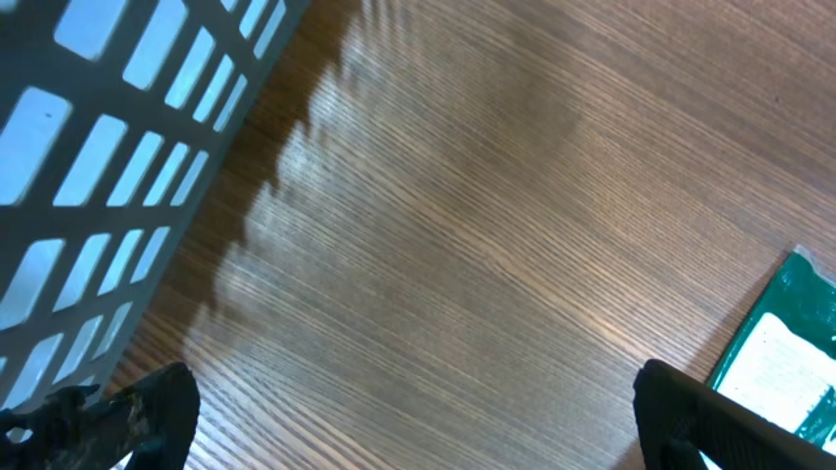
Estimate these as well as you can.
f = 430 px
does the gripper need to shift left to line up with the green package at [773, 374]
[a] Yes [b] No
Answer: b
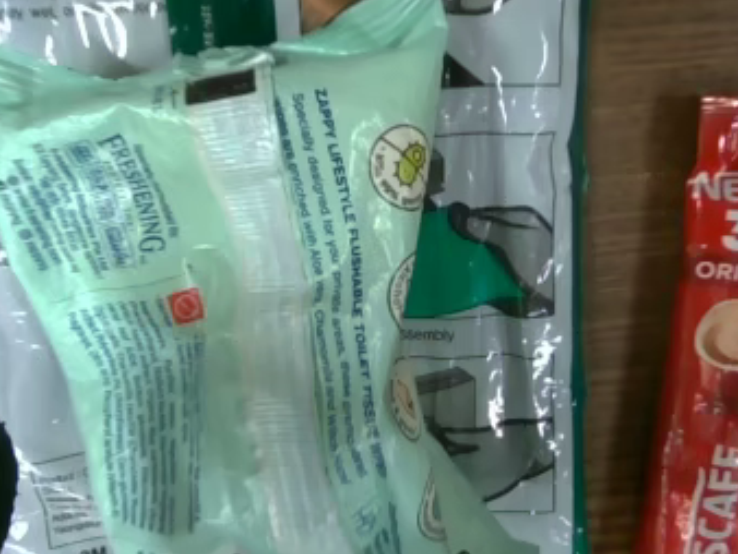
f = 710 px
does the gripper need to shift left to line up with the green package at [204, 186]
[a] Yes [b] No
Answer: a
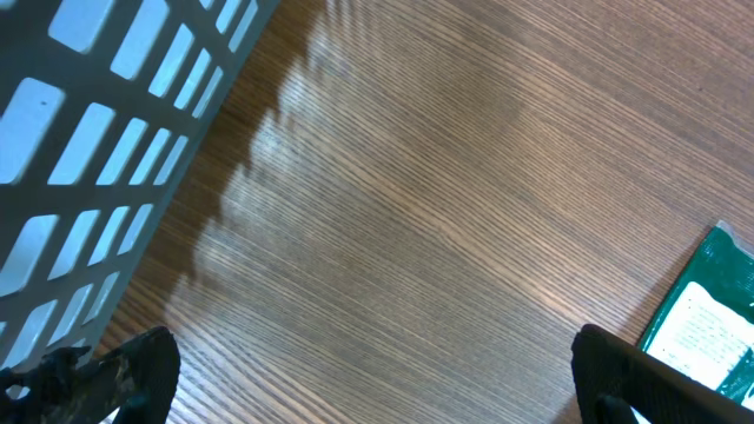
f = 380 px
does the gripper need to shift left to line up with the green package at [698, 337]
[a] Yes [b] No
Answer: b
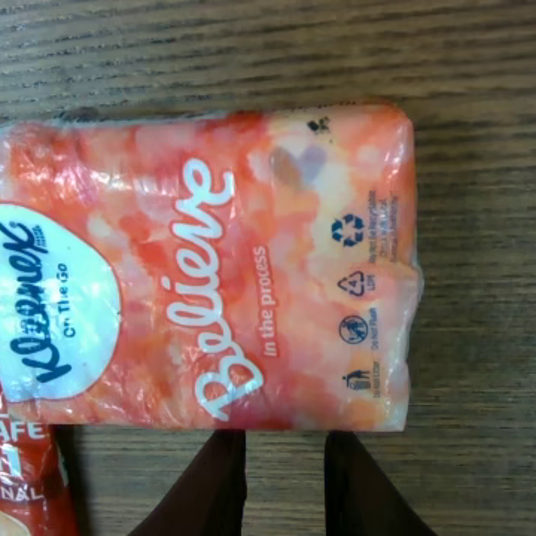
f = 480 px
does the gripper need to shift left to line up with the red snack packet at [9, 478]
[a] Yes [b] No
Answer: a
